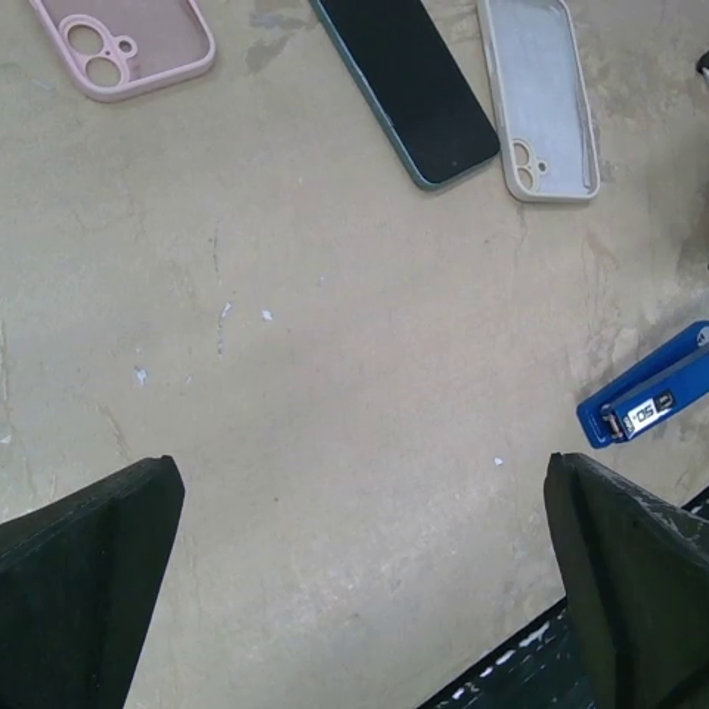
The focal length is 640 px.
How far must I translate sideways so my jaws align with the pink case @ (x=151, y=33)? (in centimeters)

left: 12.2cm

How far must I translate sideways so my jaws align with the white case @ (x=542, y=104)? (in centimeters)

right: 10.9cm

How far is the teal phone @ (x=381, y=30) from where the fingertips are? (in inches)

roughly 13.1in

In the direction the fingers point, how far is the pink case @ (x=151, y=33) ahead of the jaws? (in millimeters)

roughly 271mm

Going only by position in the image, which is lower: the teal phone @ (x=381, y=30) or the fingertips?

the fingertips

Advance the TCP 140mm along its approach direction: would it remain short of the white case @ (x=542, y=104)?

yes

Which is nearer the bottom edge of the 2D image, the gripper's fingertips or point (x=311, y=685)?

point (x=311, y=685)

